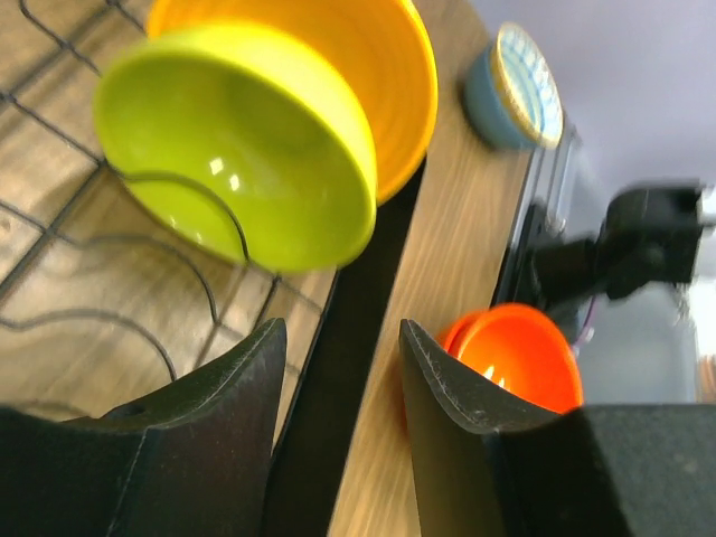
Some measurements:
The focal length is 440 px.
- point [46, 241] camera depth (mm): 176
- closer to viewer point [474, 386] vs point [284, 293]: point [474, 386]
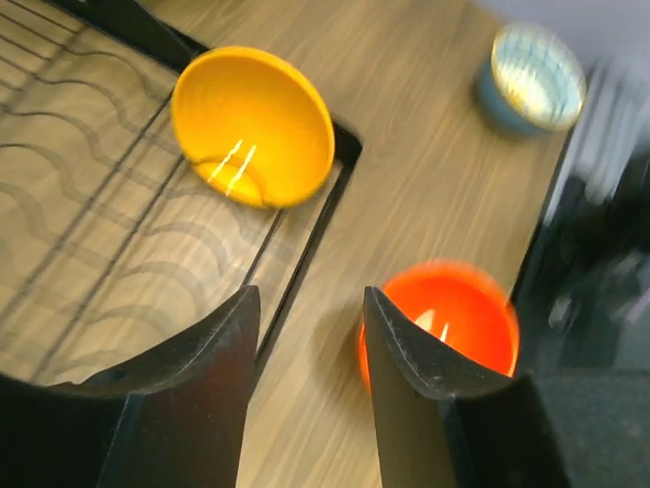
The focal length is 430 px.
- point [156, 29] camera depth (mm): 328
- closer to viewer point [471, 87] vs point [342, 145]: point [342, 145]
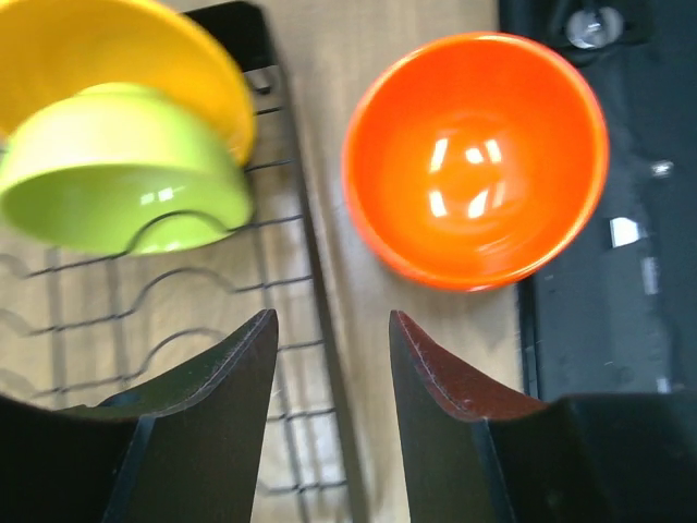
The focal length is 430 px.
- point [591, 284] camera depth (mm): 240
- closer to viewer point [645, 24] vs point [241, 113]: point [241, 113]
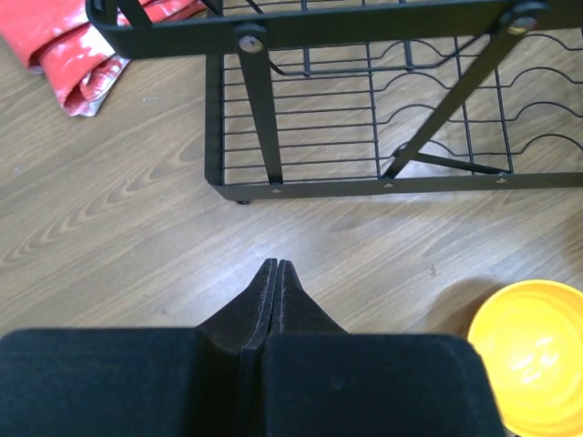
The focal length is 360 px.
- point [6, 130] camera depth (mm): 387
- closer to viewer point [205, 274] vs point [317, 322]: point [317, 322]
